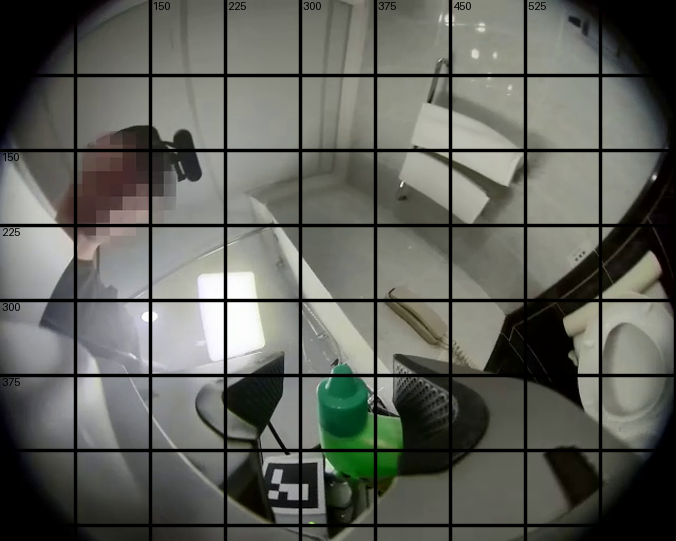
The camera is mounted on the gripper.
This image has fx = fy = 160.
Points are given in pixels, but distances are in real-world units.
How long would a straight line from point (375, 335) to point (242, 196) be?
~94.8 centimetres

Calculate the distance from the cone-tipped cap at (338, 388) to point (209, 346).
~83.7 centimetres

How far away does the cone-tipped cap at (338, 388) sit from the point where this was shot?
~7.5 centimetres

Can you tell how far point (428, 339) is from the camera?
~43.3 centimetres

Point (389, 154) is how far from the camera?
~67.8 centimetres

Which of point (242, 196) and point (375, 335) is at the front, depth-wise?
point (375, 335)

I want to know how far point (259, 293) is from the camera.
~106.2 centimetres

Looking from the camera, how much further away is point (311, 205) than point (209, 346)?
~23.9 centimetres

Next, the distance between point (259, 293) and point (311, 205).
~70.3 centimetres

